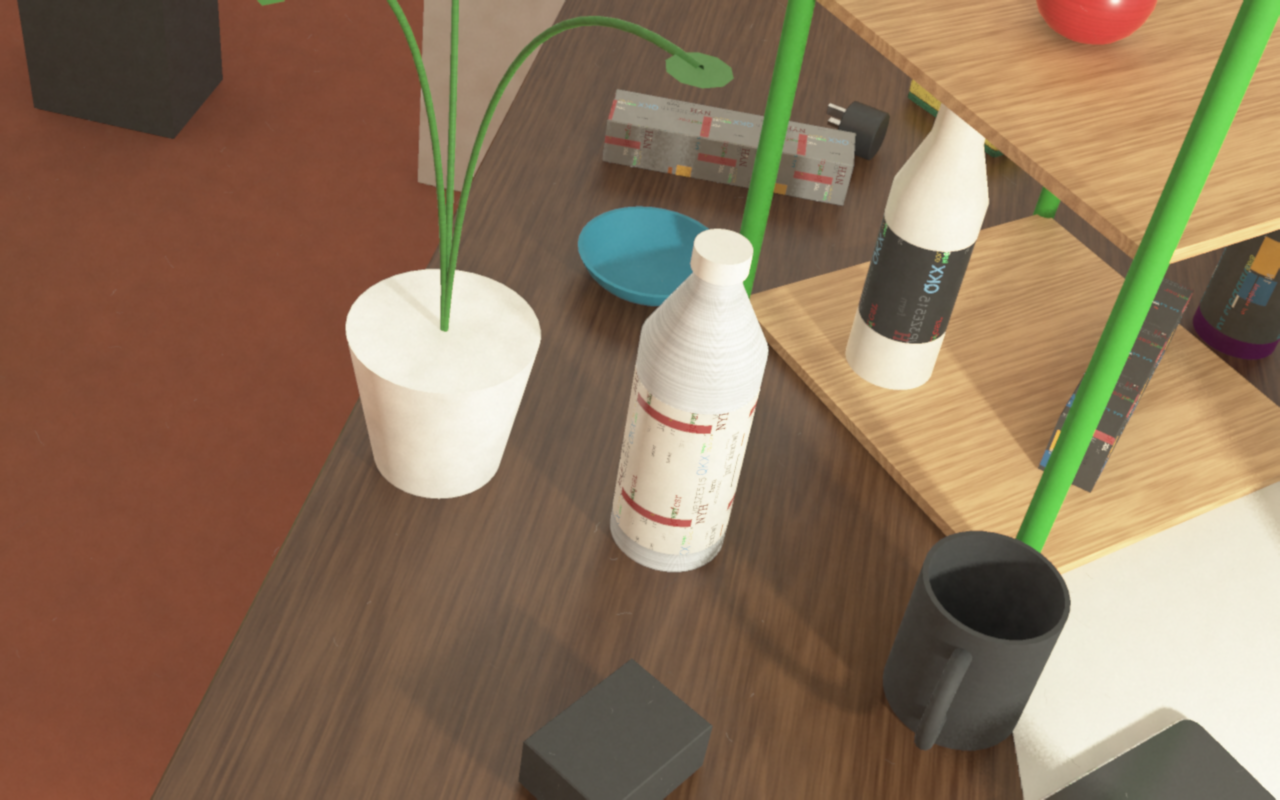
- What distance separates the mug located at (968,660) from the camera (m)? Digits only.
= 0.769
- Check whether the bottle located at (920,257) lies at a greater depth than the bowl located at (639,252).
= no
- depth of the plug located at (862,125)
Report lengths in m. Digits only.
= 1.226
- Farther one, the spot at pixel (387,217) or the spot at pixel (1026,210)?
= spot at pixel (387,217)
- Distance from the bottle located at (920,257) to the plug located at (862,125) (m)? Digits only.
= 0.302
- In this picture, how far from the camera is the spot at pixel (814,369) (m)? Digits only.
= 1.030
- Depth ordering question: the spot at pixel (800,263) in front of the spot at pixel (512,521) relative to the camera?
= no
- Can you tell how far the spot at pixel (190,154) is from the camera (m)? Digits only.
= 2.322
